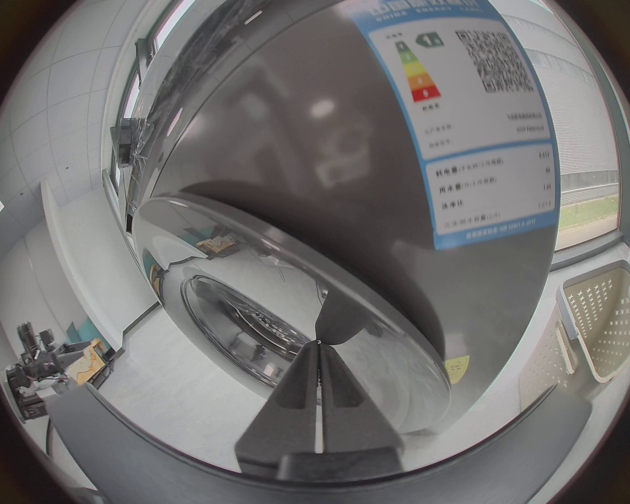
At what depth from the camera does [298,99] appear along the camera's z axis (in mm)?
56

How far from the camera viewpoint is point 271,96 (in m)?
0.06

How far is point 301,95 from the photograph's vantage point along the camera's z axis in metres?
0.06
